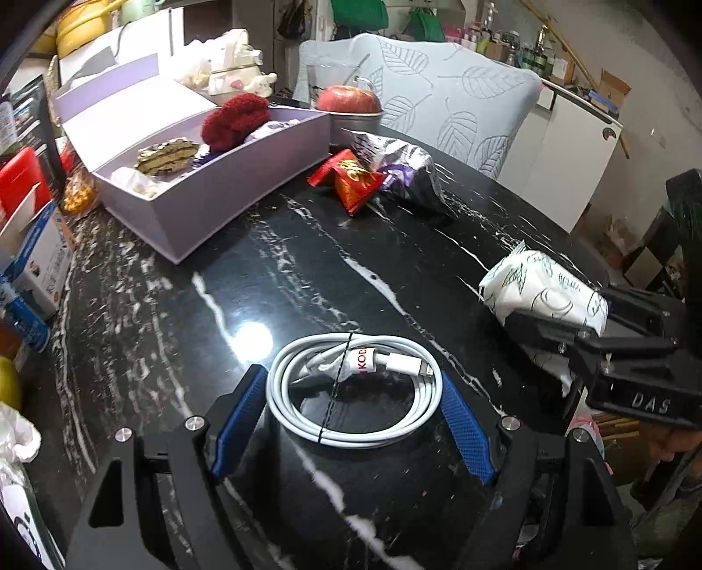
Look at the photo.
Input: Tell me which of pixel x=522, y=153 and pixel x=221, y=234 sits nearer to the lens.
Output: Looks like pixel x=221, y=234.
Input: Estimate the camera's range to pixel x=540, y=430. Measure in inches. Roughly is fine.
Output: About 4 inches from the camera.
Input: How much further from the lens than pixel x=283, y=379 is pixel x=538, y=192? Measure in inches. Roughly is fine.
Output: About 42 inches further away.
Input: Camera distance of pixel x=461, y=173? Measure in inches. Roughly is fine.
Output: Close to 12 inches.
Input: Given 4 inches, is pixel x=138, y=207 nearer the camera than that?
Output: no
